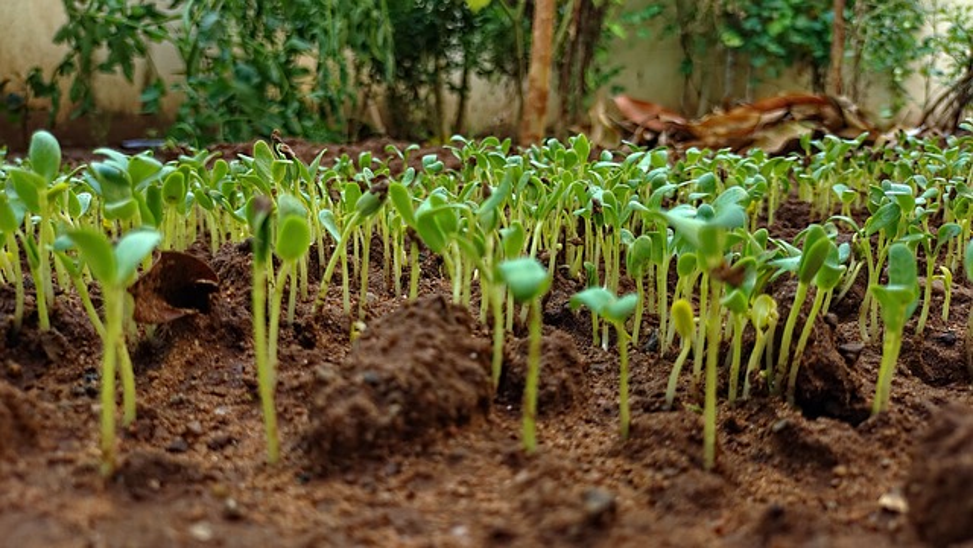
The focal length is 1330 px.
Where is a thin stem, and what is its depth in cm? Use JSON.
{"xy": [263, 361], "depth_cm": 29.2}
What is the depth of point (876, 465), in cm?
30.3
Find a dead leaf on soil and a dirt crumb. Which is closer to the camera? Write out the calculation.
Dead leaf on soil: pixel (733, 124), depth ≈ 95.9 cm
Dirt crumb: pixel (402, 384), depth ≈ 29.3 cm
Comparison: 29.3 < 95.9
Closer to the camera: dirt crumb
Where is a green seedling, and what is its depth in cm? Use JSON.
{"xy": [709, 262], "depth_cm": 29.5}
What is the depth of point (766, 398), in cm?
34.8
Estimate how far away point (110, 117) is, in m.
1.058
